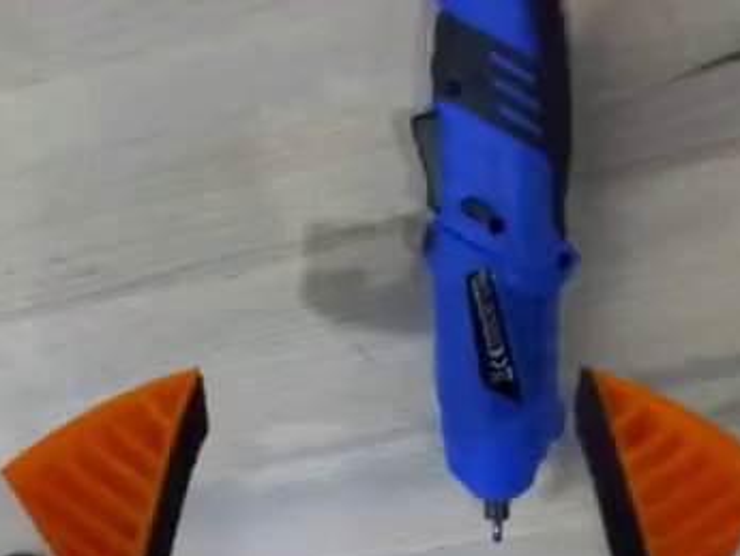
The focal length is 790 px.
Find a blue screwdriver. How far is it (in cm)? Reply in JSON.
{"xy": [494, 256], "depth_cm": 27.4}
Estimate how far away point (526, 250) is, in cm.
27.4
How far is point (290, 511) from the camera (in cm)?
36.6
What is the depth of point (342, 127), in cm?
30.6
